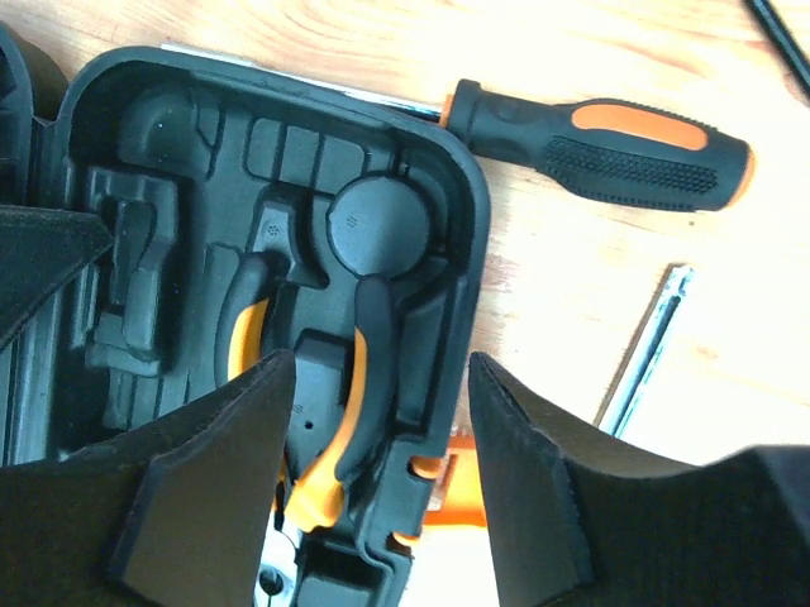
Question: Suppose a light puff of air blows the pliers near (x=343, y=430) slightly toward the camera's right. Do the pliers near (x=343, y=430) and the orange-and-black screwdriver near (x=609, y=144) end up closer together or further apart?
Answer: closer together

Question: To tow the pliers near (x=343, y=430) over to the orange-and-black screwdriver near (x=609, y=144), which way should the robot drag it, right or left?
Answer: right

